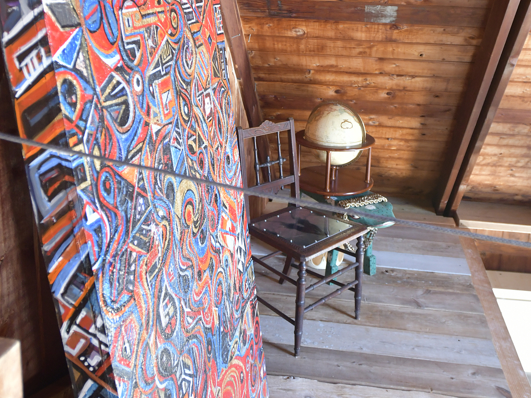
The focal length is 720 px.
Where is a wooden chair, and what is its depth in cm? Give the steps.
Location: (296, 224)
Opposite edges: (261, 125), (355, 316)
Apparent size = √((355 - 261)² + (316 - 125)²) = 213 px
True size ≈ 83.5 cm
Distance from the camera = focal length × true size / apparent size = 720 × 83.5 / 213 = 282.3 cm
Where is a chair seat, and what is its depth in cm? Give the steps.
Location: (306, 231)
Opposite edges: (251, 230), (366, 231)
Apparent size = √((366 - 251)² + (231 - 230)²) = 115 px
True size ≈ 43.9 cm
Distance from the camera = focal length × true size / apparent size = 720 × 43.9 / 115 = 274.9 cm
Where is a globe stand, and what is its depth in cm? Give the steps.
Location: (333, 174)
Opposite edges: (301, 165), (370, 178)
Apparent size = √((370 - 301)² + (178 - 165)²) = 70 px
True size ≈ 31.5 cm
Distance from the camera = focal length × true size / apparent size = 720 × 31.5 / 70 = 324.0 cm
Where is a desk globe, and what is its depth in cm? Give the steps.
Location: (334, 150)
Opposite edges: (333, 100), (336, 196)
Apparent size = √((336 - 333)² + (196 - 100)²) = 96 px
True size ≈ 40.9 cm
Distance from the camera = focal length × true size / apparent size = 720 × 40.9 / 96 = 306.8 cm
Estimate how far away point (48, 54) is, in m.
1.385
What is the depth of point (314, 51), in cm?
335.3
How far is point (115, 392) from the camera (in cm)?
146.2
